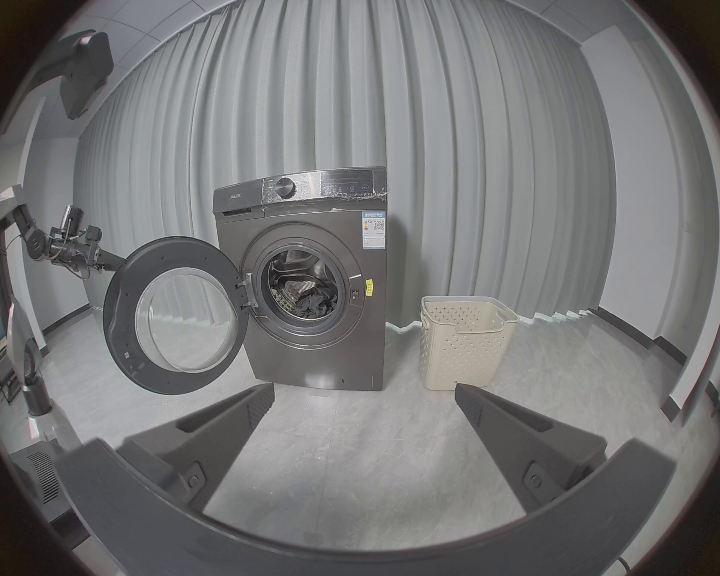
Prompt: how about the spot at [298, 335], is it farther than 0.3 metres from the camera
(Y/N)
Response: Y

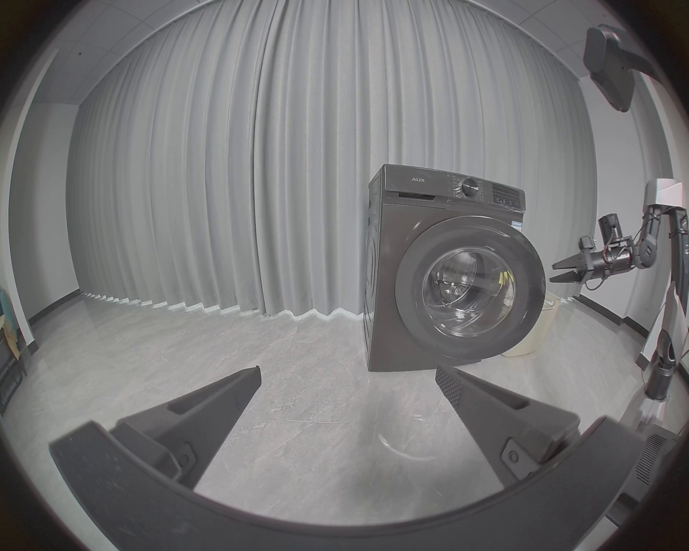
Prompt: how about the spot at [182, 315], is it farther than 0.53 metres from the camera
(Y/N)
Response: Y

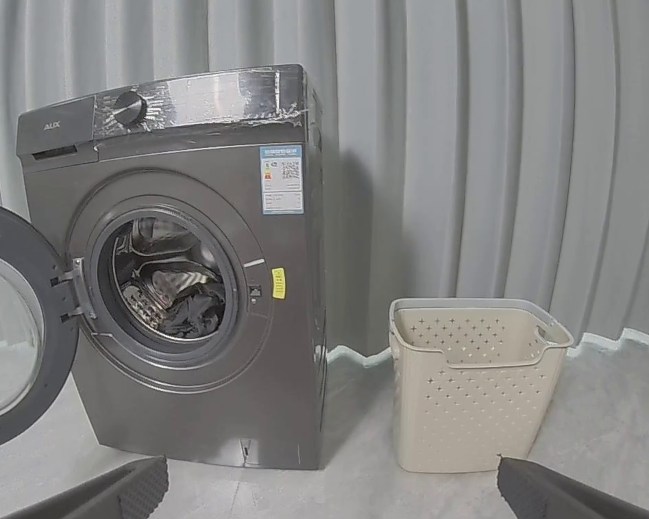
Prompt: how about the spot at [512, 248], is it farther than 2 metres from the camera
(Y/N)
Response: N

